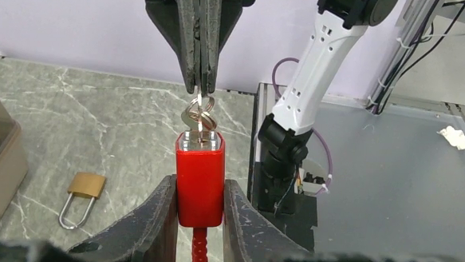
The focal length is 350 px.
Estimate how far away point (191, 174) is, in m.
0.125
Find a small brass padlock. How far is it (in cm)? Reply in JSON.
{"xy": [86, 186], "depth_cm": 63.1}
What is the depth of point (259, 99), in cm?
85.6
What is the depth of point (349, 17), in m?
0.449
